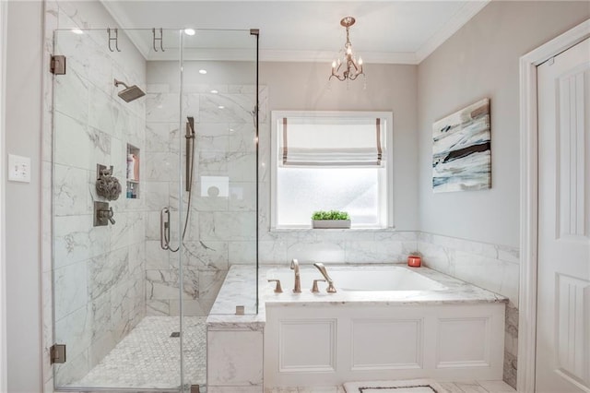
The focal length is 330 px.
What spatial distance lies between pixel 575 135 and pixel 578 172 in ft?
0.62

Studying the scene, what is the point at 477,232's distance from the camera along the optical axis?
2365 millimetres

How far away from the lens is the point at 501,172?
2.13m

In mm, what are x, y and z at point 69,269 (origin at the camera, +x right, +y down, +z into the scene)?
(-1339, 435, 1967)

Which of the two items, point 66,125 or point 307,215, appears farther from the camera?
point 307,215

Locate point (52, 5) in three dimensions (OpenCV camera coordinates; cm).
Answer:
(-134, -105, 182)

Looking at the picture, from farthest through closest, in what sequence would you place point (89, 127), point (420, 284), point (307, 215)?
point (307, 215), point (420, 284), point (89, 127)

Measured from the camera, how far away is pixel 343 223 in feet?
10.3

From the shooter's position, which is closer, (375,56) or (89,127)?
(89,127)

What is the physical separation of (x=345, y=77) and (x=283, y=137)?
0.82m

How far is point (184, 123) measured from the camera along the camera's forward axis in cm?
223

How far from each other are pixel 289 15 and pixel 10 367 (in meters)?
2.71

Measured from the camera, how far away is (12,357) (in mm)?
1552

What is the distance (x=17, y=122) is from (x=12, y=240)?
56 cm

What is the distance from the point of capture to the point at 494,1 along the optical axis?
2195mm

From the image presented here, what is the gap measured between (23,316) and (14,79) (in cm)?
115

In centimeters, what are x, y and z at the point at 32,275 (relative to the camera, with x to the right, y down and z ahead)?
(-135, 41, 170)

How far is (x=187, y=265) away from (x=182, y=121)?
0.97 metres

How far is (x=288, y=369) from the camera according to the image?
2047 mm

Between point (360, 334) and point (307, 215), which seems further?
point (307, 215)

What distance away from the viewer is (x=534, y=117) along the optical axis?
1.89 metres

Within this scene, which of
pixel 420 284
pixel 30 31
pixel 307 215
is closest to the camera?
pixel 30 31

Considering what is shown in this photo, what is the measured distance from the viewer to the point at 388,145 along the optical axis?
10.6 feet
